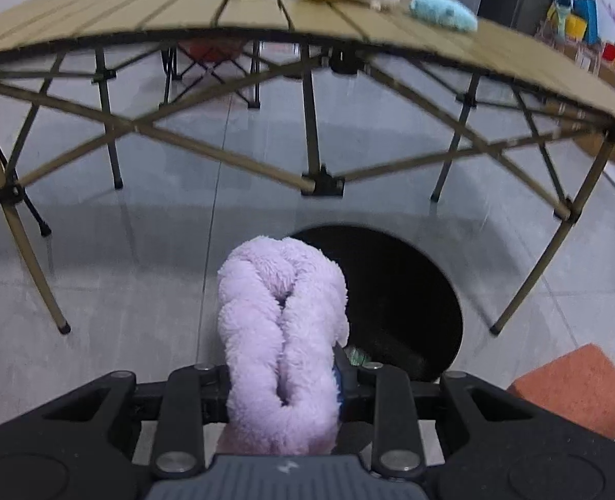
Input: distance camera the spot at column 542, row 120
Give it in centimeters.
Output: 177.7 cm
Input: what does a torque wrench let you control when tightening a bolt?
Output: The tightening torque applied
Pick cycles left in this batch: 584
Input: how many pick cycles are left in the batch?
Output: 584 pick cycles
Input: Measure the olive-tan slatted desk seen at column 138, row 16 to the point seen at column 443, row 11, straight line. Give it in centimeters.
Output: 33.5 cm
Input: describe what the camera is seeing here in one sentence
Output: A gripper holds a fluffy pale purple item in front of a dark round container on a grey tiled floor, with a slatted folding table behind.
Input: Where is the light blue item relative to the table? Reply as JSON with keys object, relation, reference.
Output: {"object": "light blue item", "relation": "on", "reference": "table"}
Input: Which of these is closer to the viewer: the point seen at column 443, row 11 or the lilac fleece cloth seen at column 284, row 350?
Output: The lilac fleece cloth
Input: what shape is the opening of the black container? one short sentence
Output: The opening is round.
